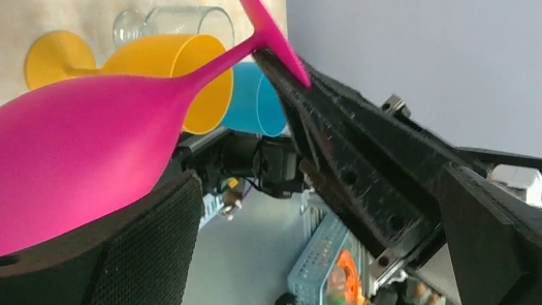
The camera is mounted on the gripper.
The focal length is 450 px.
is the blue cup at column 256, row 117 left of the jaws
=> Yes
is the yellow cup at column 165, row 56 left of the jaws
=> Yes
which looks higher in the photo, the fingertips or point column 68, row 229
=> The fingertips
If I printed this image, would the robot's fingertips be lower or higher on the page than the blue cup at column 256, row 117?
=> Lower
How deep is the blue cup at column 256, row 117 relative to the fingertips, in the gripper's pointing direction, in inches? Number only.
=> 8.4
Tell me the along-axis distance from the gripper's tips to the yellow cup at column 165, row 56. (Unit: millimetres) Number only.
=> 172
